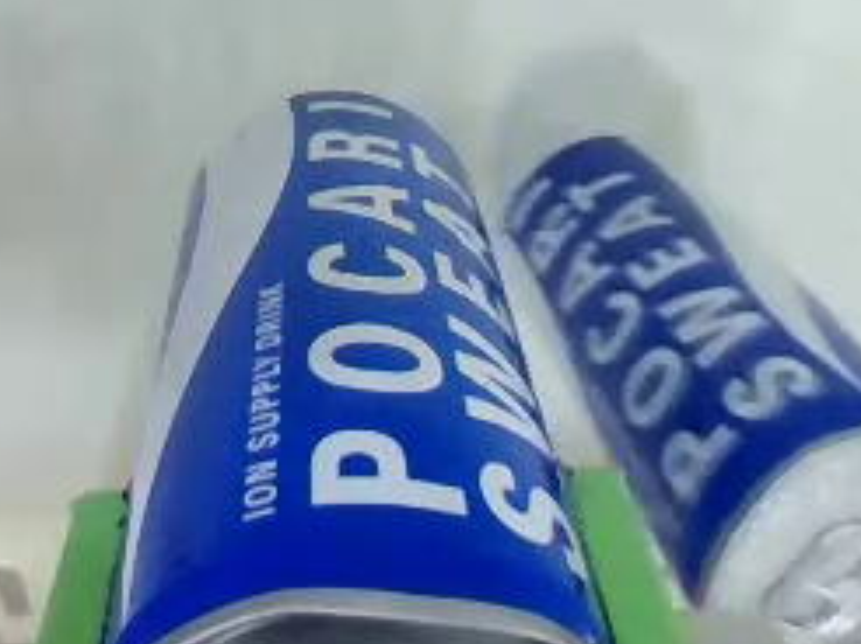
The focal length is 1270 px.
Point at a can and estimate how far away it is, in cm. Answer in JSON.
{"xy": [806, 502], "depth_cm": 18.3}
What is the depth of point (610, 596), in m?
0.117
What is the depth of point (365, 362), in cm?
13.4
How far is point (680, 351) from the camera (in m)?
0.217
